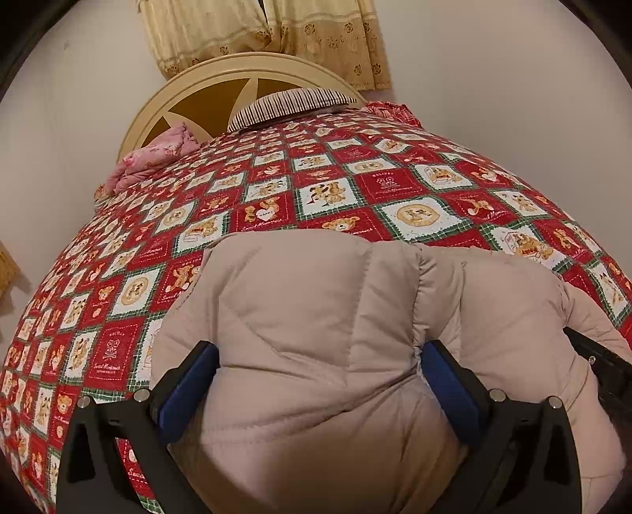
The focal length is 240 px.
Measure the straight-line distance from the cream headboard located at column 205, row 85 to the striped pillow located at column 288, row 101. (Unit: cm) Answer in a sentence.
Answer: I get 58.8 centimeters.
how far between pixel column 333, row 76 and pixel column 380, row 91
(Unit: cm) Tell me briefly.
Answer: Looks like 33.5 centimeters.
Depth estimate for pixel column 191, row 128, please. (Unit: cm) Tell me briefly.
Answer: 113.8 centimeters or so.
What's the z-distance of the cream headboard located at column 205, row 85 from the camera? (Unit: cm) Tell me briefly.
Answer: Around 98.4 centimeters.
